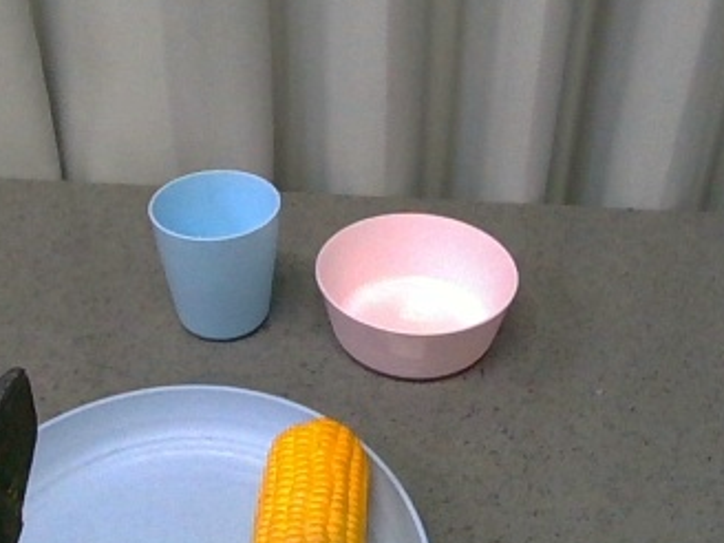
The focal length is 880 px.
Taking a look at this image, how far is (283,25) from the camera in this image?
2.100 feet

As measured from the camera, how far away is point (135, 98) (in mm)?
655

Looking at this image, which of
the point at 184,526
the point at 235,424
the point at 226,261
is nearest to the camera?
the point at 184,526

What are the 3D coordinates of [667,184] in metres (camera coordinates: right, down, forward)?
(0.232, -0.067, 0.680)

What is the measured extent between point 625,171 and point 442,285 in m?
0.205

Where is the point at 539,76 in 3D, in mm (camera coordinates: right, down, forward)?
(128, -141, 633)

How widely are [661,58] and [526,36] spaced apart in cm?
9.7

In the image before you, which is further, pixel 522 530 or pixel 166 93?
pixel 166 93

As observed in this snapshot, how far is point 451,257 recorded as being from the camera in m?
0.573

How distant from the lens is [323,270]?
0.537m

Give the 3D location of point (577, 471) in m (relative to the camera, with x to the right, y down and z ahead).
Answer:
(0.109, 0.101, 0.465)

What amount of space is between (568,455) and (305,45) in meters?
0.349

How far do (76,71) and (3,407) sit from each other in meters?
0.619

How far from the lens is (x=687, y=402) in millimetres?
508

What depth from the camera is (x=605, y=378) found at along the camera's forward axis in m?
0.522

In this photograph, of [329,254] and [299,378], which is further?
[329,254]

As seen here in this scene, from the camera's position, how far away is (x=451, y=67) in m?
0.666

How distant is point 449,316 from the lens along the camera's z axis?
55.8cm

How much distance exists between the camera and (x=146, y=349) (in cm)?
53.3

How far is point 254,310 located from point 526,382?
165 mm

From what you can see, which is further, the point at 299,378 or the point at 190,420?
the point at 299,378

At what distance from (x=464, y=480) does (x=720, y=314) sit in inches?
8.84

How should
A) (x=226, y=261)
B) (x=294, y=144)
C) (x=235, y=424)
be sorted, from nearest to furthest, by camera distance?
1. (x=235, y=424)
2. (x=226, y=261)
3. (x=294, y=144)
